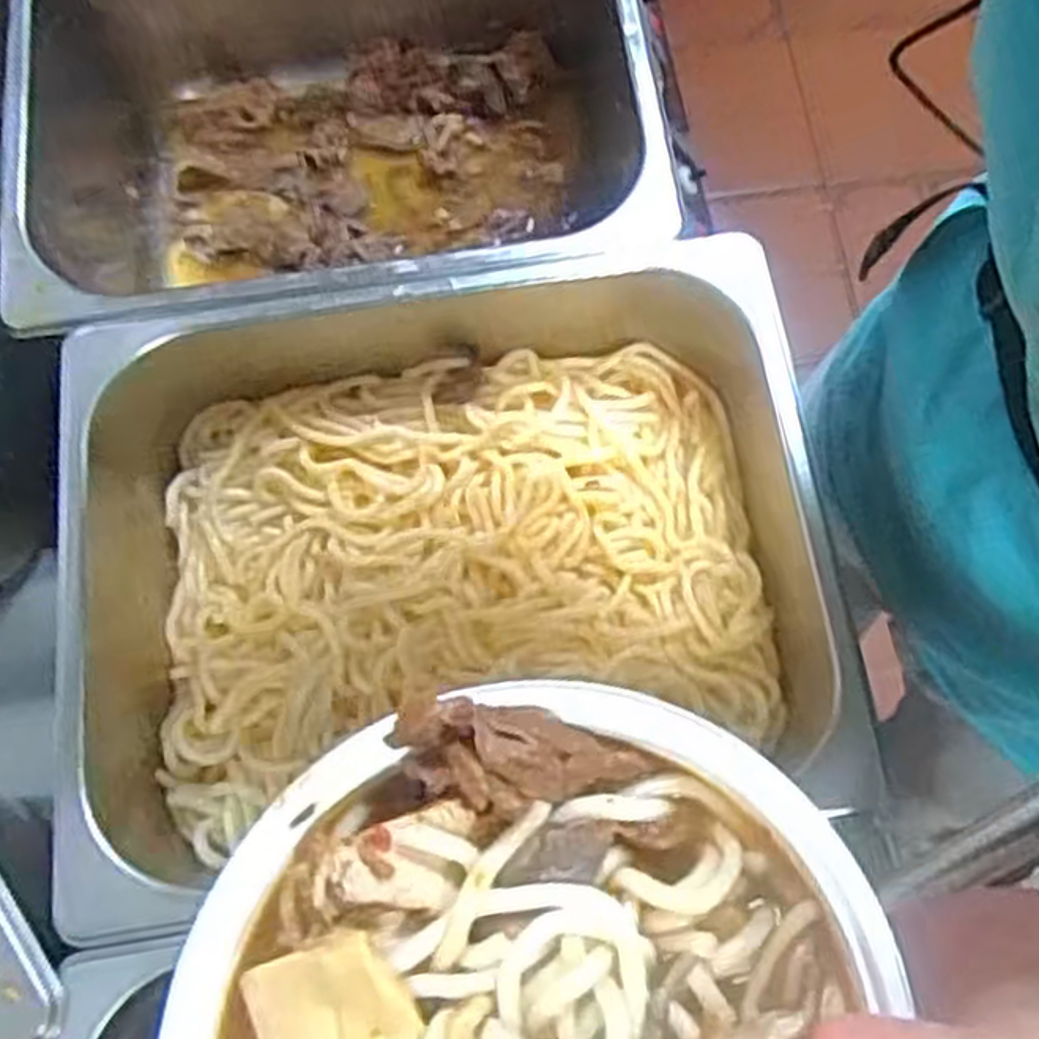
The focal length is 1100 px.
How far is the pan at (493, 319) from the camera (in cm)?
50.1
